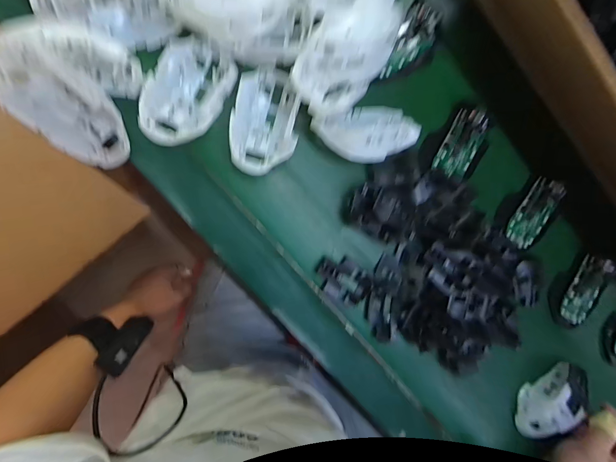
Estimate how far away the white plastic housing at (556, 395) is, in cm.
40.5
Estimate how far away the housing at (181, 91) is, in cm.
31.5
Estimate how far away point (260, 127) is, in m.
0.31
